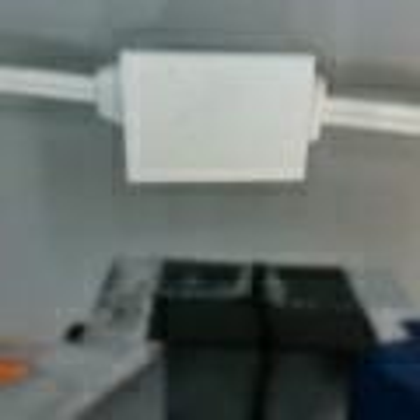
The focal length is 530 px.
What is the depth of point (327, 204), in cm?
16.0
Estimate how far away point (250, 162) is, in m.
0.127
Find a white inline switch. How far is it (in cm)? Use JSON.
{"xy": [218, 117], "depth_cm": 12.3}
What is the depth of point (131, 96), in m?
0.123
